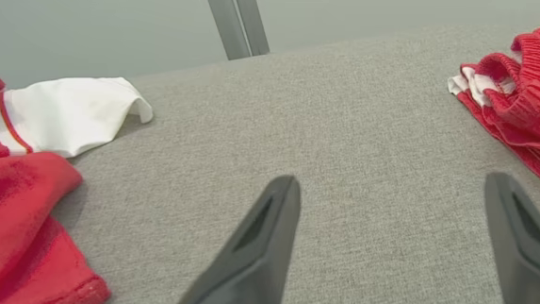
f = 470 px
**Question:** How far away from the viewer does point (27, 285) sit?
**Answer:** Roughly 10.0 inches.

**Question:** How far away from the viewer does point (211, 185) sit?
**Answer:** Roughly 12.0 inches.

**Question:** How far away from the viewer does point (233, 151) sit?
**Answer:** Roughly 13.0 inches.

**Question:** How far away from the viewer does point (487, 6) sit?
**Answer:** Roughly 29.9 inches.

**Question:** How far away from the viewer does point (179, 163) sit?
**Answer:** Roughly 13.1 inches.

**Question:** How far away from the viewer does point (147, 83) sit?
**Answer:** Roughly 19.3 inches.

